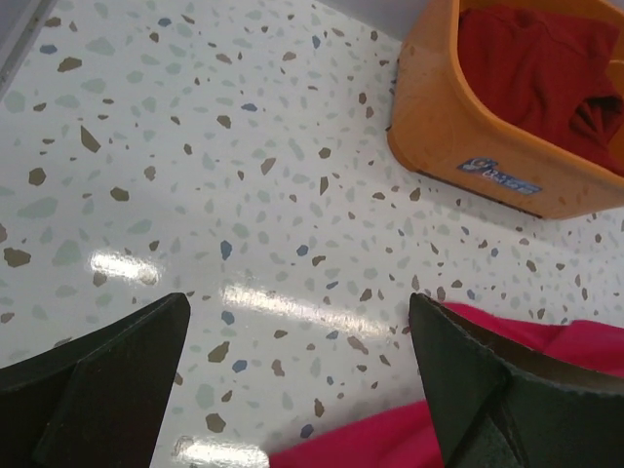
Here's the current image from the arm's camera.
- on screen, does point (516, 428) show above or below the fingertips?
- below
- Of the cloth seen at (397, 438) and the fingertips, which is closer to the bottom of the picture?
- the cloth seen at (397, 438)
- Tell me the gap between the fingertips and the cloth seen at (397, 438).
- 285 millimetres
